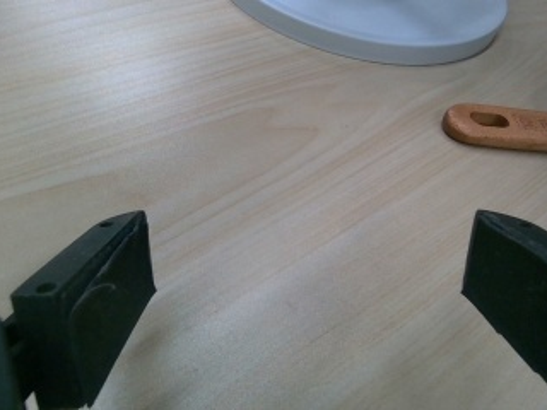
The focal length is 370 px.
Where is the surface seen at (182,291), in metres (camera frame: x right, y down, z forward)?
(-0.030, 0.028, 0.120)

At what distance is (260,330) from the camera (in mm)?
116

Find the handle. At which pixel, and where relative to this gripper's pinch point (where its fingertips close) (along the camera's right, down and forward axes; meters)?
[513, 128], offset (0.107, -0.044, 0.066)

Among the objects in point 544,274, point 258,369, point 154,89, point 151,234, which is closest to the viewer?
point 544,274

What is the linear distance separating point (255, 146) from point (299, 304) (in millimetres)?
72

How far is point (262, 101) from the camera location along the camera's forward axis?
17.8 cm

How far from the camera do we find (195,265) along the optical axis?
4.95 inches

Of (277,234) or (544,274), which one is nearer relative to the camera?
(544,274)

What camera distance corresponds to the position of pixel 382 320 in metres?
0.12

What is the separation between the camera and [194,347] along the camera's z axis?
0.363 feet

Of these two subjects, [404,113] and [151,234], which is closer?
[151,234]

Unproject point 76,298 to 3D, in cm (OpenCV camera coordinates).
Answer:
(-3.4, 1.6, 6.3)

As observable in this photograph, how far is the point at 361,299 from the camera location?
0.416 feet

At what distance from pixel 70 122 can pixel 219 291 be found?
98 millimetres

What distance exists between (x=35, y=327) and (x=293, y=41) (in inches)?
7.74

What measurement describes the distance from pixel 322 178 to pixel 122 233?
94 millimetres

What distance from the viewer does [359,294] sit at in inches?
5.03

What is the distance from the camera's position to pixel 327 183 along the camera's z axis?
0.15m
